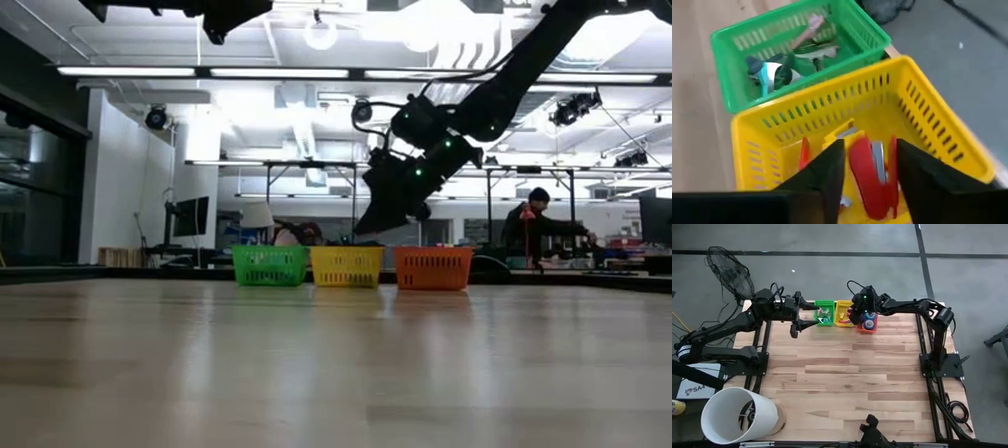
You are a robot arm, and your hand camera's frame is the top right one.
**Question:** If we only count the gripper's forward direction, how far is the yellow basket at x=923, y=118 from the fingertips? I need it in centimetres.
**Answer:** ~6.5 centimetres.

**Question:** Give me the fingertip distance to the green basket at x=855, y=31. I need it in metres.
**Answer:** ~0.166 metres.

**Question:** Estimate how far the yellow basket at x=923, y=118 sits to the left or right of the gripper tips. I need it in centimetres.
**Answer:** Right: 5.0 centimetres.

